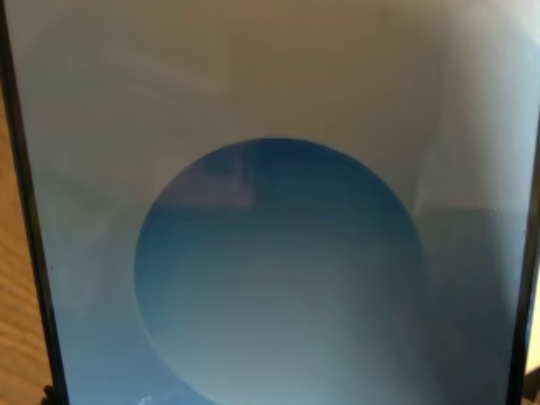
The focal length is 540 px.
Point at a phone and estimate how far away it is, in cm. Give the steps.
Pixel: (283, 109)
Opposite edges: (32, 251), (537, 251)
Apparent size = 537 - 32 = 505 px
True size ≈ 7.5 cm
Depth = focal length × true size / apparent size = 540 × 7.5 / 505 = 8.0 cm
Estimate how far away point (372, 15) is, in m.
0.07
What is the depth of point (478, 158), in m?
0.07
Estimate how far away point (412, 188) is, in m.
0.08
